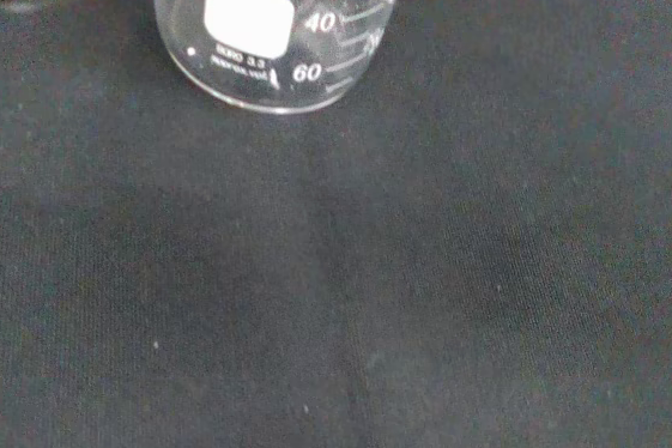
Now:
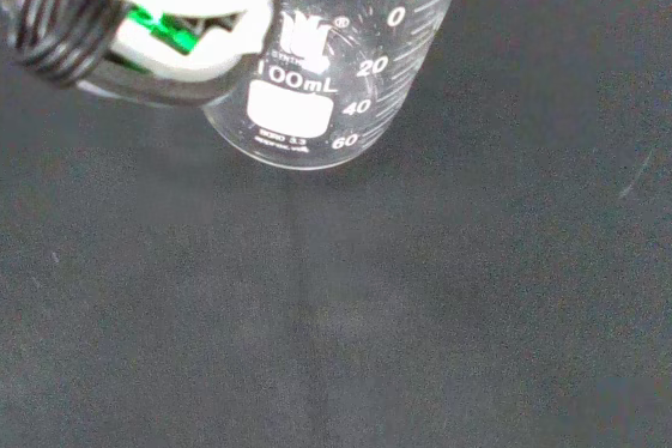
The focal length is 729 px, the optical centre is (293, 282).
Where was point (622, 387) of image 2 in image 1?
out of view
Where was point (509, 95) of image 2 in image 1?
out of view
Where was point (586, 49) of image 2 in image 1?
out of view
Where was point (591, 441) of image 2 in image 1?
out of view
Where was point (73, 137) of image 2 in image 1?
out of view
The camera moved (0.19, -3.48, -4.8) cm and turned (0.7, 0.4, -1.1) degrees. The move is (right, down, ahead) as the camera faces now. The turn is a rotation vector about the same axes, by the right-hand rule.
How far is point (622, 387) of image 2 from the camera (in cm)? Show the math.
Same point in image 1: out of view, so can't triangulate
Depth by eye ~ 22.1 cm
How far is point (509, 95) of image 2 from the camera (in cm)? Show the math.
Same point in image 1: out of view, so can't triangulate
Depth by eye ~ 27.1 cm
